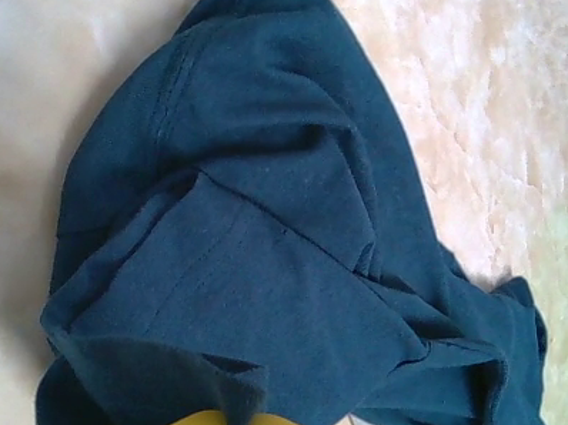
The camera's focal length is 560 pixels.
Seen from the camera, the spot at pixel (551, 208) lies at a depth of 19.7 inches.
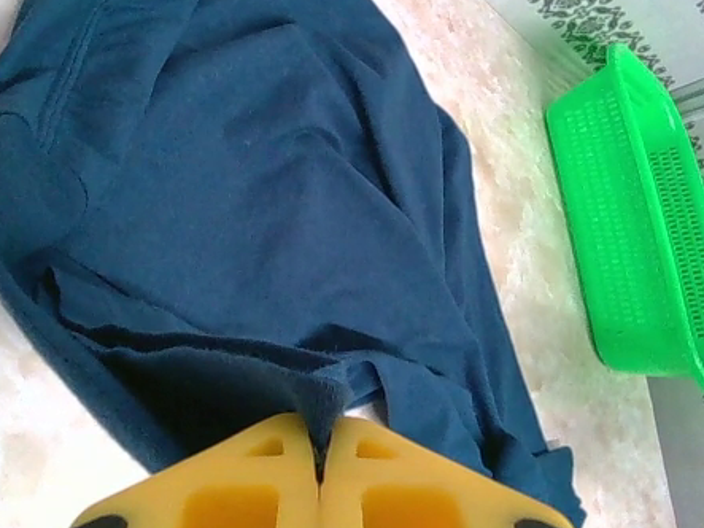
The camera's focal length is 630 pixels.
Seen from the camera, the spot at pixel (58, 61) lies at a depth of 9.8 inches.
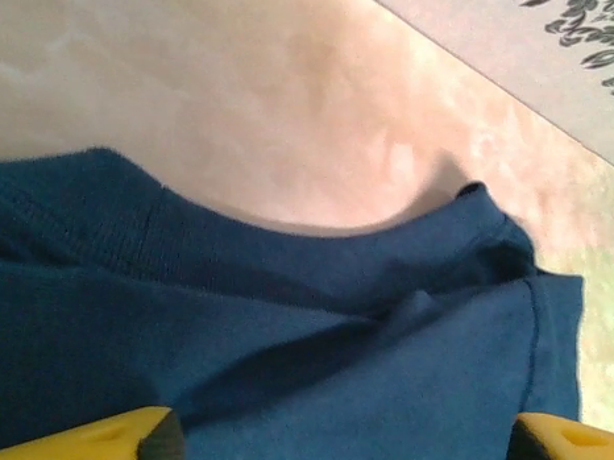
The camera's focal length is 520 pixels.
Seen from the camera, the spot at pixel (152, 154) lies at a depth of 4.5 inches.
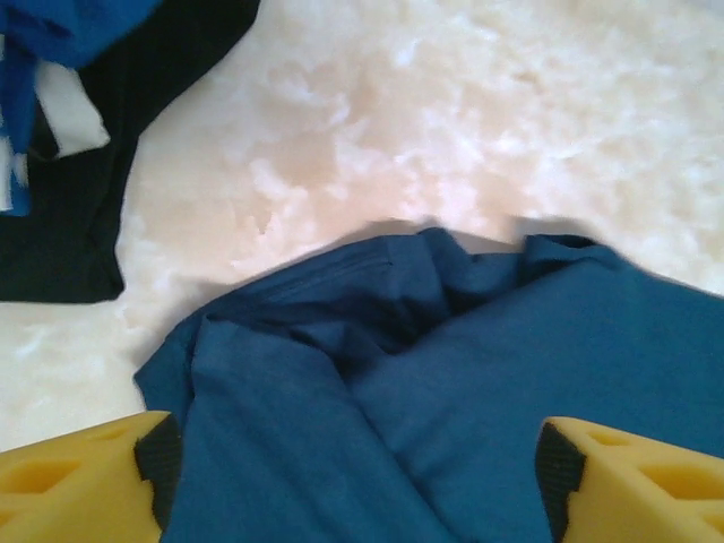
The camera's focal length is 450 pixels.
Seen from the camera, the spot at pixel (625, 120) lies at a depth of 13.4 inches.
